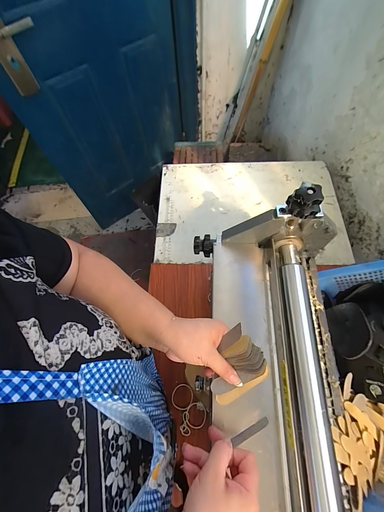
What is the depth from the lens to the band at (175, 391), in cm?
51.1
